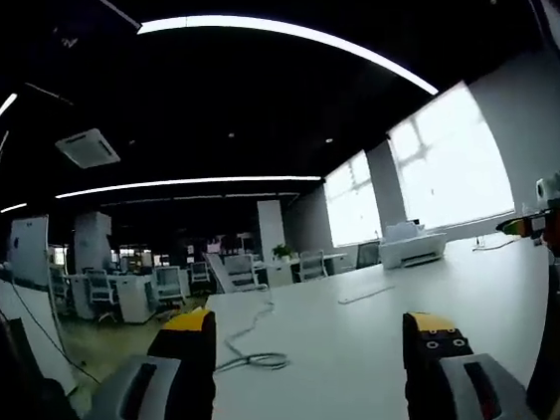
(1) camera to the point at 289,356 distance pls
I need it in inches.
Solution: 11.9 inches, roughly.
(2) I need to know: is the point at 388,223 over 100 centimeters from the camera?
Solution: yes
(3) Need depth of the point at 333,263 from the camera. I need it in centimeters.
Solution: I'd say 354.1 centimeters.
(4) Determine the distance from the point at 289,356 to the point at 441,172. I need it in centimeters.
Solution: It comes to 300.0 centimeters.
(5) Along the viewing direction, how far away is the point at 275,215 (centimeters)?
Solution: That's 616.5 centimeters.
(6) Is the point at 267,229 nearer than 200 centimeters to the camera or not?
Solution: no
